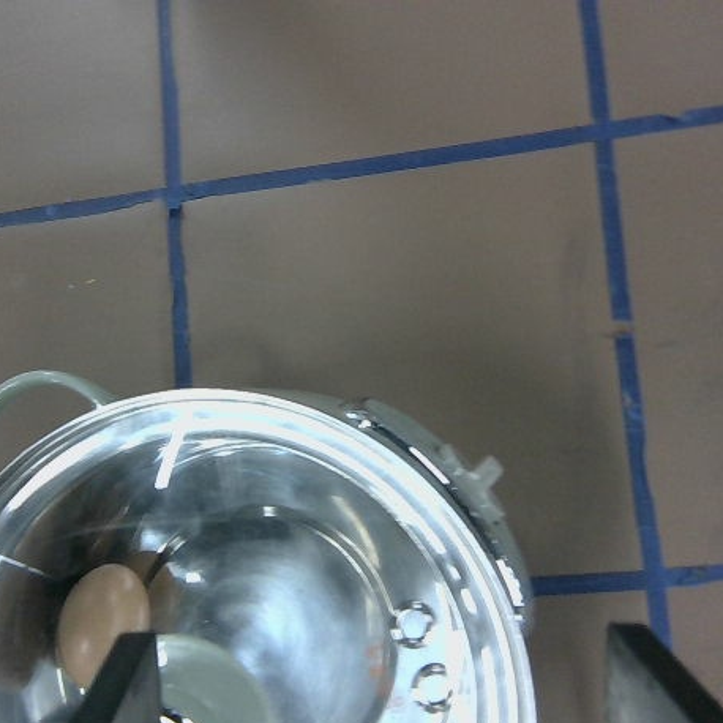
how far is the egg @ x=106, y=606 away from the gripper tips
Roughly is fine. Answer in a sentence.
=> It measures 222 millimeters.
What forward distance along the gripper's pointing direction separates the fingertips from the lid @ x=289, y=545? Roughly is fine. Tell me briefly.
=> Around 199 millimeters to go.
Say whether the arm needs to shift left or right to align with the lid. Tell me briefly.
=> Left for the lid.
